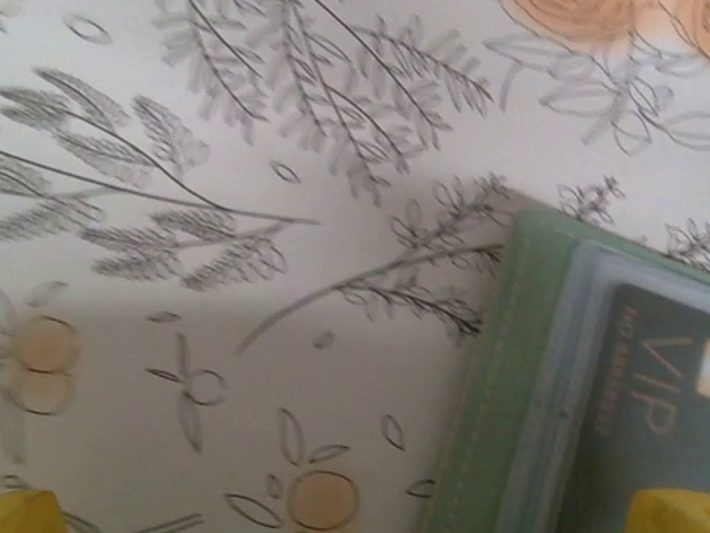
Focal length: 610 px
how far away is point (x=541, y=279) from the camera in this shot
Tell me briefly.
The camera is 11.8 centimetres from point (x=541, y=279).
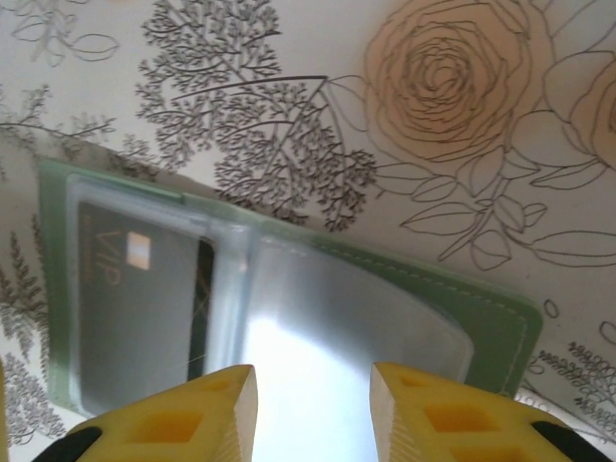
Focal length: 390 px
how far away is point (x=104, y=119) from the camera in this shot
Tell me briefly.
The camera is 13.1 centimetres from point (x=104, y=119).
